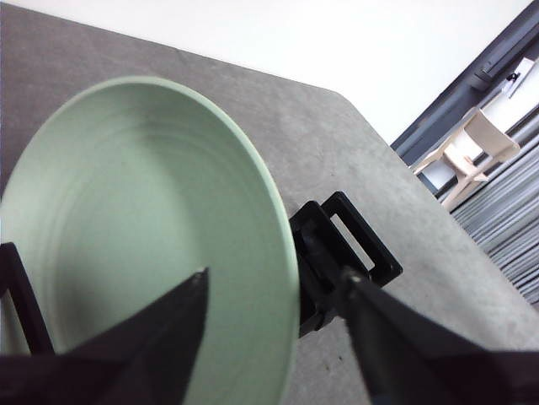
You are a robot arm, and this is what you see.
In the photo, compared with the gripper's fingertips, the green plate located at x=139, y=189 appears higher.
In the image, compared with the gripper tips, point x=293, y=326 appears lower.
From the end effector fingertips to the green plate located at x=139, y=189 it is 11.3 centimeters.
